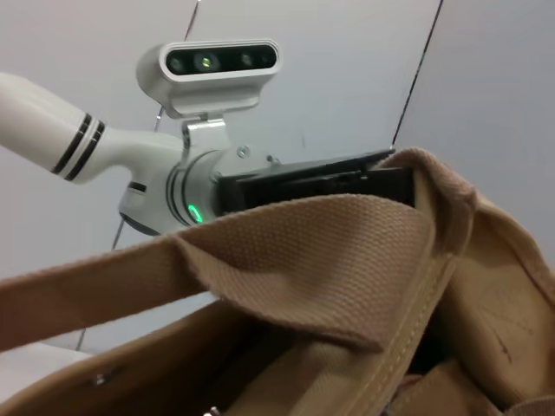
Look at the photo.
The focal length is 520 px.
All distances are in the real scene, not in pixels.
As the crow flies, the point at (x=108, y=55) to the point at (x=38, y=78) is 10 centimeters.
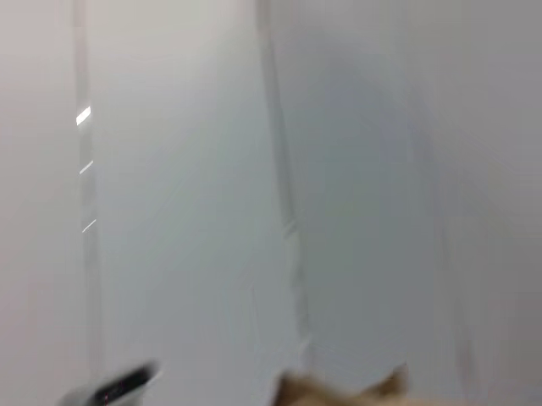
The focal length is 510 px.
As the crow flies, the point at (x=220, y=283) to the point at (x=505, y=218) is 36 centimeters.
